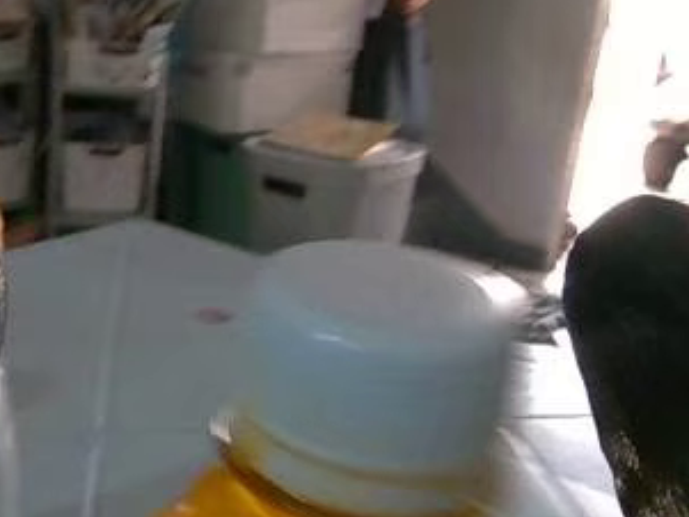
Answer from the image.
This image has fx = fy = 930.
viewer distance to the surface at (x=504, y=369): 0.087 m
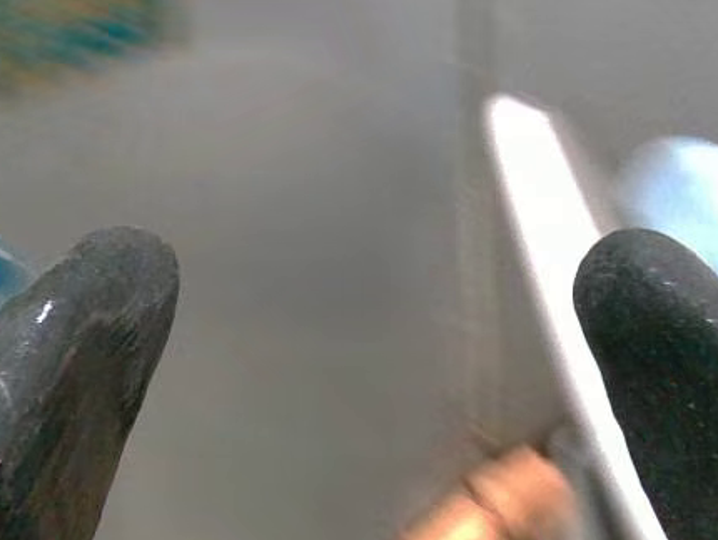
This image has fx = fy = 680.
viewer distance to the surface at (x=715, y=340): 0.074 m
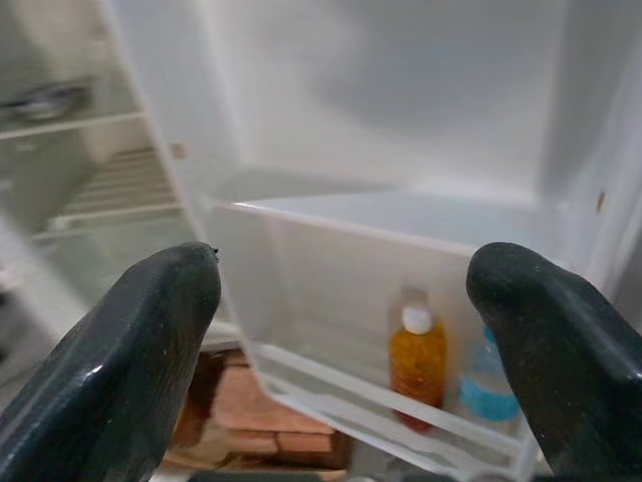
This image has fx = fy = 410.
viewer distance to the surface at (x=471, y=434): 0.430 m
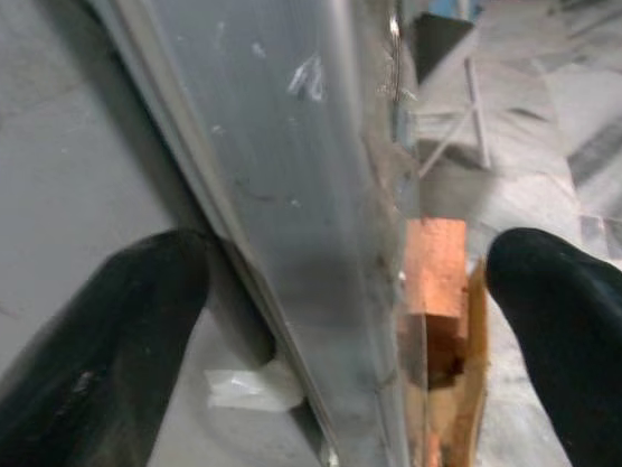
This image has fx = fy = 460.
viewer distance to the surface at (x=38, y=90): 0.080 m
